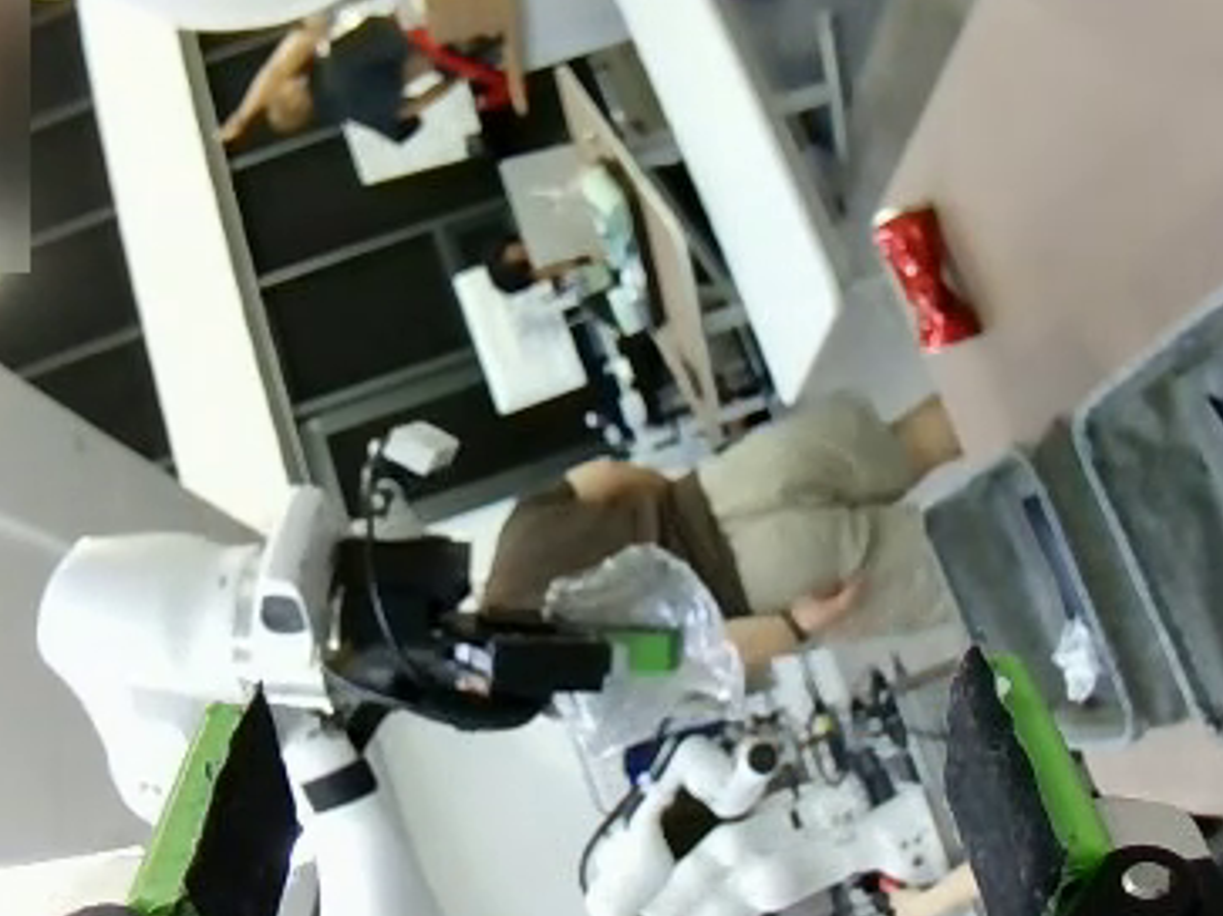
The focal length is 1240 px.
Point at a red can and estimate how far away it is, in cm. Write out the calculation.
Location: (907, 234)
Endpoints: (898, 209), (951, 340)
Size in the image = √((951 - 898)² + (340 - 209)²) = 141 px
Actual size ≈ 11.7 cm
Distance from the camera = focal length × actual size / size in the image = 1240 × 11.7 / 141 = 102.9 cm
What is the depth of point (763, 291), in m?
2.467
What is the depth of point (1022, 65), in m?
0.771
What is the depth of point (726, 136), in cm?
231.9
